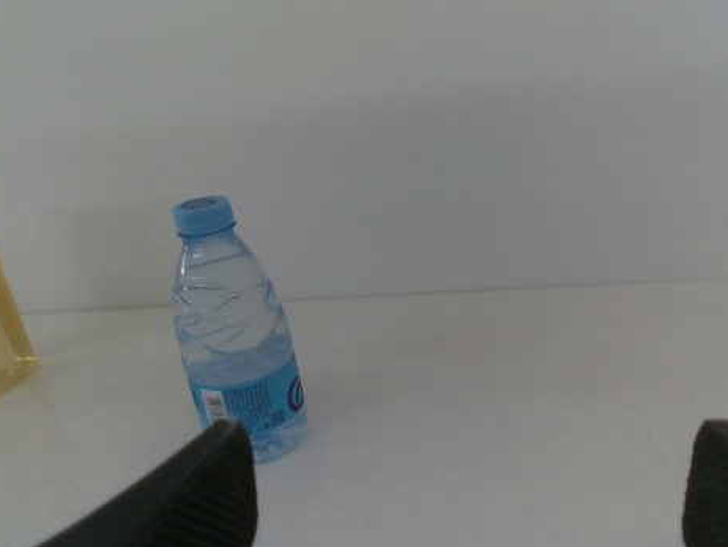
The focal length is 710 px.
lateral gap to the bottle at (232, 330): left: 12.2 cm
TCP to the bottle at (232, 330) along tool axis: 27.2 cm
